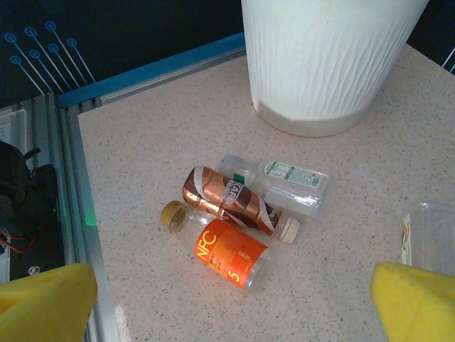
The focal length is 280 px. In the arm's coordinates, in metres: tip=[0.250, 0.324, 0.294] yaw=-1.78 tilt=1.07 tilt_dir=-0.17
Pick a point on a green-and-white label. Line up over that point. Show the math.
Green-and-white label: at (296, 174)
Going straight down, the gripper lands at: (247, 340)
Offset right in the picture ≈ 0.071 m
Offset up in the picture ≈ 0.184 m
Picture right, in the arm's axes = (cos(yaw), sin(yaw)) = (cos(-1.78), sin(-1.78)) = (-0.208, -0.978)
Picture up, in the arm's axes = (-sin(yaw), cos(yaw)) = (0.978, -0.208)
Move = offset right × picture right + offset up × picture up = 0.071 × (-0.208, -0.978) + 0.184 × (0.978, -0.208) = (0.165, -0.108) m
Goal = tip + move = (0.250, 0.324) + (0.165, -0.108) = (0.415, 0.216) m
Distance to move = √(0.165² + (-0.108)²) = 0.197 m
Lined up before the move (within 0.02 m)? 0.197 ≥ 0.02, so no
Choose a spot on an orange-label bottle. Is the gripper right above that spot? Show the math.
Orange-label bottle: at (225, 249)
Going straight down, the gripper lands at: (247, 340)
Offset right in the picture ≈ -0.022 m
Offset up in the picture ≈ 0.088 m
Picture right, in the arm's axes = (cos(yaw), sin(yaw)) = (cos(-1.78), sin(-1.78)) = (-0.208, -0.978)
Picture up, in the arm's axes = (-sin(yaw), cos(yaw)) = (0.978, -0.208)
Move = offset right × picture right + offset up × picture up = -0.022 × (-0.208, -0.978) + 0.088 × (0.978, -0.208) = (0.091, 0.003) m
Goal = tip + move = (0.250, 0.324) + (0.091, 0.003) = (0.341, 0.327) m
Distance to move = √(0.091² + 0.003²) = 0.091 m
Lined up (within 0.02 m)? 0.091 ≥ 0.02, so no
